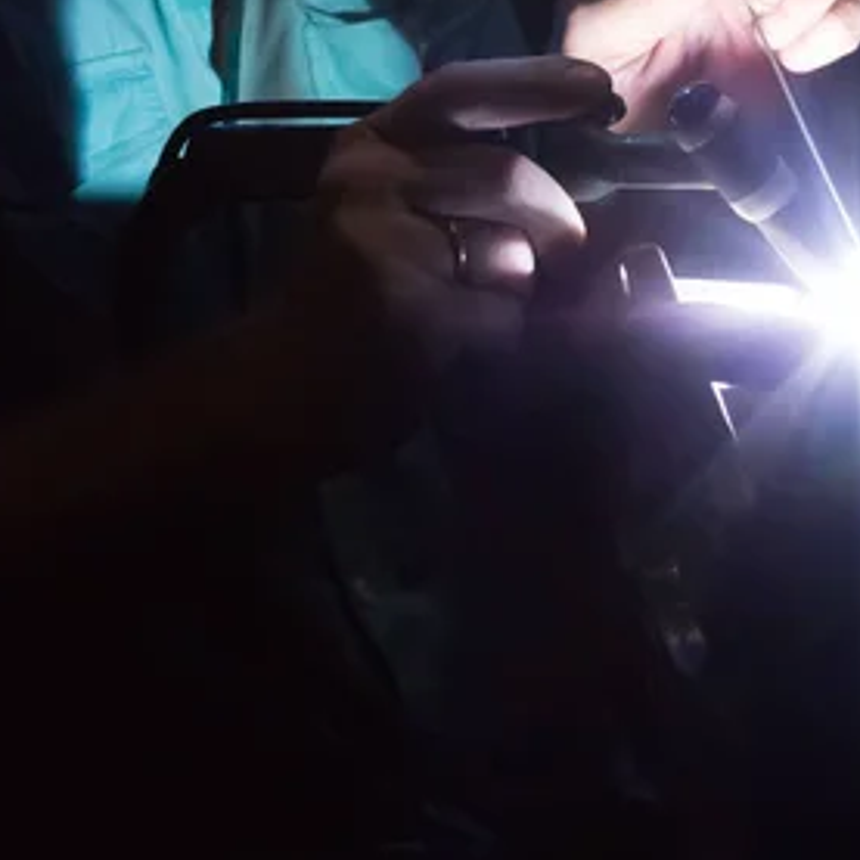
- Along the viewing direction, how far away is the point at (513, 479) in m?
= 1.006
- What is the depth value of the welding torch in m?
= 0.848
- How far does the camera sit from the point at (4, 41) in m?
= 0.935
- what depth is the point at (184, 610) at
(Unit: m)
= 0.927
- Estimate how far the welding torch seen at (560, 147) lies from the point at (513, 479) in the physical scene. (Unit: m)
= 0.201
